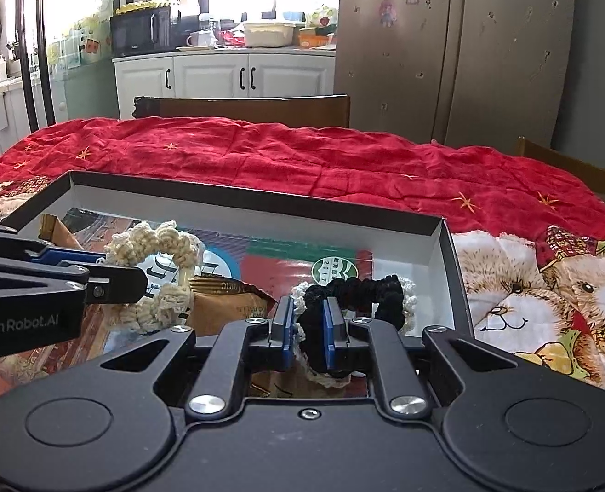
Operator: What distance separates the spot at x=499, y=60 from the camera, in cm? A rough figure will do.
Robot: 95 cm.
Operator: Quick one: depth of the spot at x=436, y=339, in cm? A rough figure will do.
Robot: 8 cm.
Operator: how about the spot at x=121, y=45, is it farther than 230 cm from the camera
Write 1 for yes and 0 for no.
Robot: 0
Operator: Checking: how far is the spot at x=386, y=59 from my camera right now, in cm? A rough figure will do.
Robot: 106 cm.
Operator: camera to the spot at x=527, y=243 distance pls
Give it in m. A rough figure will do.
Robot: 0.25 m.
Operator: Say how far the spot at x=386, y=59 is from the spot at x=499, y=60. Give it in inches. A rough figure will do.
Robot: 17 in.
